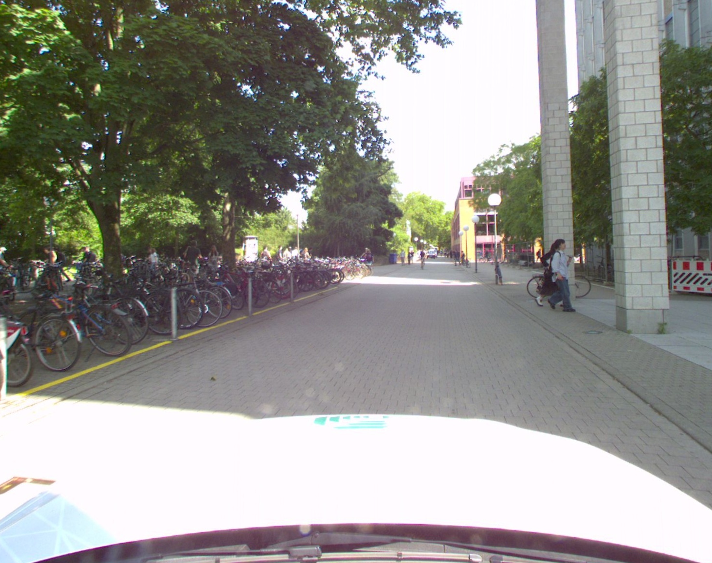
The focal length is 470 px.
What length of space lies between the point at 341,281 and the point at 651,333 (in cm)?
1550

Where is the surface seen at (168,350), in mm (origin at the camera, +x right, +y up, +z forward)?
(-2701, -959, 6828)

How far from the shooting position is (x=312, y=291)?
1693cm

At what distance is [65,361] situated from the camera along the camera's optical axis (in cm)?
607

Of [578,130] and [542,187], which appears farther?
[578,130]

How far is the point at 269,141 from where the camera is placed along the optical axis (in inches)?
350

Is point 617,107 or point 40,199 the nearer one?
point 617,107

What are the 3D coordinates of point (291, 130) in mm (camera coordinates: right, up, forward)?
(-1326, 3051, 9326)

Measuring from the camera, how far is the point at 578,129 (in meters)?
16.5

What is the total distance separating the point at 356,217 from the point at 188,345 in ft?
128

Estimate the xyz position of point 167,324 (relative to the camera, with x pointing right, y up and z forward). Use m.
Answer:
(-3.65, -0.80, 9.13)

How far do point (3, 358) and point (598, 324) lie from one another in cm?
909

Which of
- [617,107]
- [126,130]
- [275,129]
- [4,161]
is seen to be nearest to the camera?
[617,107]

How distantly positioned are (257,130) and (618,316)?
26.0 ft

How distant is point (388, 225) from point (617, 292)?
49591 millimetres

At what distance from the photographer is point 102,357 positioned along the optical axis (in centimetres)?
646

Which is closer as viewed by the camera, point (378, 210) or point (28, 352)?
point (28, 352)

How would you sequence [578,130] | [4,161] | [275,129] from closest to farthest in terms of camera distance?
[275,129] < [4,161] < [578,130]

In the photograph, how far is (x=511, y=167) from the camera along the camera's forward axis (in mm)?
46983

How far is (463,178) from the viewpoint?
6847 centimetres

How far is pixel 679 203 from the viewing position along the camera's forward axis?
1371 cm

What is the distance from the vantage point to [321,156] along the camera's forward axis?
17910 millimetres

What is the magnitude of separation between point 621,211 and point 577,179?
38.3ft
